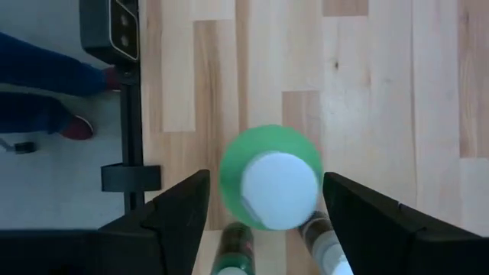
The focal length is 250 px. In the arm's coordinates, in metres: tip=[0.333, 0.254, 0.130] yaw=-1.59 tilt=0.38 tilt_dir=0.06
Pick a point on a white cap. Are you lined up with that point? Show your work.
White cap: at (279, 180)
Where the gripper would land: (268, 180)
Gap right in the image ≈ 0.002 m
Gap up in the image ≈ 0.004 m
Image right, in the arm's axes = (cos(yaw), sin(yaw)) = (cos(-1.59), sin(-1.59)) = (-0.019, -1.000)
Image up, in the arm's axes = (-sin(yaw), cos(yaw)) = (1.000, -0.019)
Move = gap right × image right + gap up × image up = 0.002 × (-0.019, -1.000) + 0.004 × (1.000, -0.019) = (0.004, -0.002) m
New position = tip + move = (0.333, 0.254) + (0.004, -0.002) = (0.337, 0.252) m
Distance to move = √(0.004² + (-0.002)²) = 0.004 m
Lined up (within 0.02 m)? 0.004 < 0.02, so yes
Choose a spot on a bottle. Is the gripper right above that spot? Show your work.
Bottle: at (233, 260)
Where the gripper would land: (268, 180)
Gap right in the image ≈ -0.021 m
Gap up in the image ≈ -0.067 m
Image right, in the arm's axes = (cos(yaw), sin(yaw)) = (cos(-1.59), sin(-1.59)) = (-0.019, -1.000)
Image up, in the arm's axes = (-sin(yaw), cos(yaw)) = (1.000, -0.019)
Move = gap right × image right + gap up × image up = -0.021 × (-0.019, -1.000) + (-0.067) × (1.000, -0.019) = (-0.067, 0.022) m
New position = tip + move = (0.333, 0.254) + (-0.067, 0.022) = (0.266, 0.276) m
Distance to move = √((-0.067)² + 0.022²) = 0.071 m
Lined up (within 0.02 m)? 0.071 ≥ 0.02, so no
